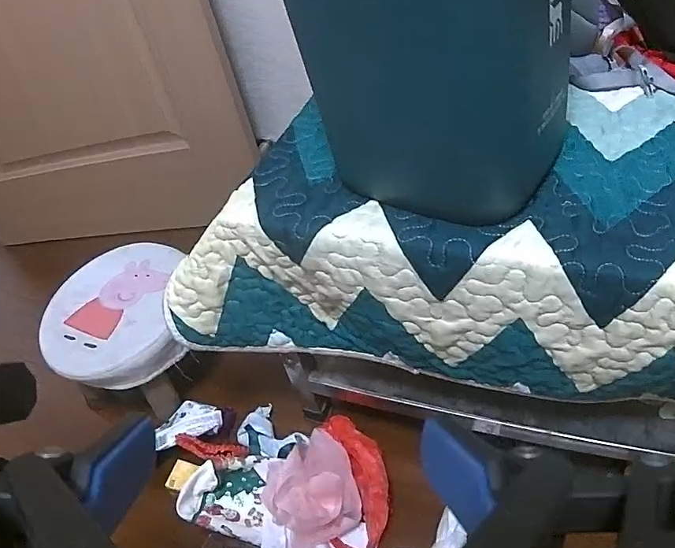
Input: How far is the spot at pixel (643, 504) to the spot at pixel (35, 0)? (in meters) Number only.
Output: 1.121
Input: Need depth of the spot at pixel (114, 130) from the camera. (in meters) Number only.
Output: 1.075
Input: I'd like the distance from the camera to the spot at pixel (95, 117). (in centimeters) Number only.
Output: 105.7
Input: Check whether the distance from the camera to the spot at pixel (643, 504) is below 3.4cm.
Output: No.
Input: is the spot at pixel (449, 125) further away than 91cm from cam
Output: No.
